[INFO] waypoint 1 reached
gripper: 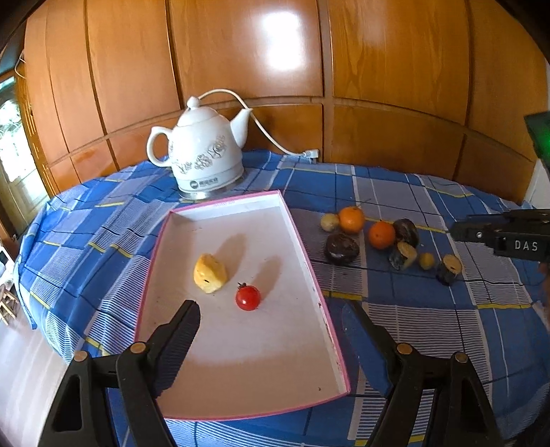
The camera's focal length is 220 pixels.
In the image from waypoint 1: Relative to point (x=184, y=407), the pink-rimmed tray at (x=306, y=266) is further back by 9.6 cm.
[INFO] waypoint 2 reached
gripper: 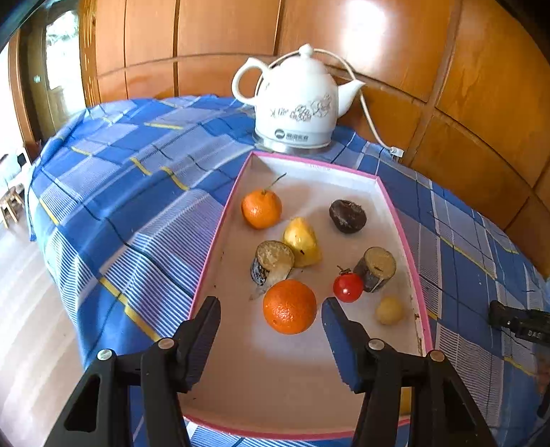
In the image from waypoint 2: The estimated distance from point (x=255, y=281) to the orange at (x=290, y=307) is 5.6 cm.
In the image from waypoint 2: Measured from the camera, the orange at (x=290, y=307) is 13.3 cm away.
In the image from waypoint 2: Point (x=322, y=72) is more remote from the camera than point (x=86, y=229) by 10.3 cm.
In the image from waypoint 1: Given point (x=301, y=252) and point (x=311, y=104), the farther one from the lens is point (x=311, y=104).
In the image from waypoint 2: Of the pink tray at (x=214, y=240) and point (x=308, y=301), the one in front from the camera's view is point (x=308, y=301).
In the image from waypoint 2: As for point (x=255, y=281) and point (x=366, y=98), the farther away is point (x=366, y=98).
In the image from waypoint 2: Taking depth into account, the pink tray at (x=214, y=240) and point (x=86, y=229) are 18.5 cm apart.
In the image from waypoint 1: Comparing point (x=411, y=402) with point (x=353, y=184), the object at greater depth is point (x=353, y=184).
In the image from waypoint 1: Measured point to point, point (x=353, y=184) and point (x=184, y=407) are 45.1 cm apart.
